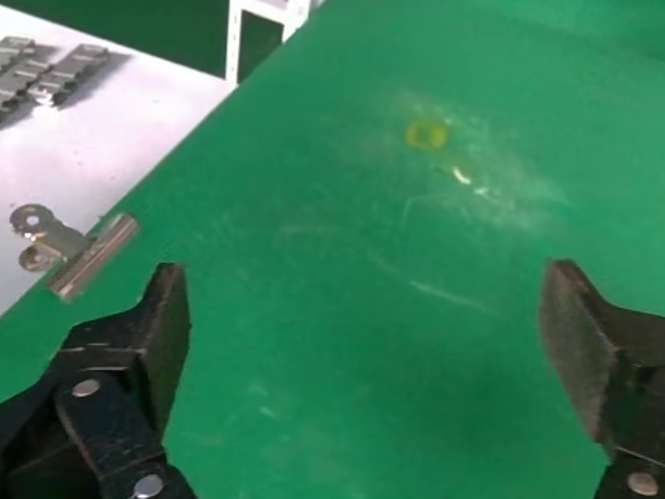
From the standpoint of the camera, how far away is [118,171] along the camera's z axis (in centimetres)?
63.7

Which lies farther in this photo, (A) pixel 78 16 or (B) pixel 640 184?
(A) pixel 78 16

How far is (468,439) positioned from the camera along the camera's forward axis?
354mm

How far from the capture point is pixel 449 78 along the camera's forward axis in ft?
2.075

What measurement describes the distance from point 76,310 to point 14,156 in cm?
33.0

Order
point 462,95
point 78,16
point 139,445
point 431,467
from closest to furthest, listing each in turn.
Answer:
1. point 139,445
2. point 431,467
3. point 462,95
4. point 78,16

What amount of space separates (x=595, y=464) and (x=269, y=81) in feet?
1.268

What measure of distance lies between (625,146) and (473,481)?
384mm

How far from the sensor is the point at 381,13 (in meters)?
0.712

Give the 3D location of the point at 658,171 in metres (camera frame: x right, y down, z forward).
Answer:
(0.278, -0.066, 0.582)

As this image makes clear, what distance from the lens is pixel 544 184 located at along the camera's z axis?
0.539m

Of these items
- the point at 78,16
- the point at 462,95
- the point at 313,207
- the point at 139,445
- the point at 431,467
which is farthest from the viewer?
the point at 78,16

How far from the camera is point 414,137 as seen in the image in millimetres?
551

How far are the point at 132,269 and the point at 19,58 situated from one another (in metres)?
0.455

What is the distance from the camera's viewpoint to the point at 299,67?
0.600 meters

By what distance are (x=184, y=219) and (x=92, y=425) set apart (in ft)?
1.106

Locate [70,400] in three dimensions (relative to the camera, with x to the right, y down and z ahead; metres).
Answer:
(-0.043, 0.025, 0.110)

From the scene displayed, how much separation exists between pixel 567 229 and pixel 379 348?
0.200 metres

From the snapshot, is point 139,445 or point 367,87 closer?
point 139,445

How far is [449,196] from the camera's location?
0.503 metres

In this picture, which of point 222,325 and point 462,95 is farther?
point 462,95

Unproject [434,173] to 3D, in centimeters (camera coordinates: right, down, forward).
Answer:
(7.8, -5.8, 52.1)

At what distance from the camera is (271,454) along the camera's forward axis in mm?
326
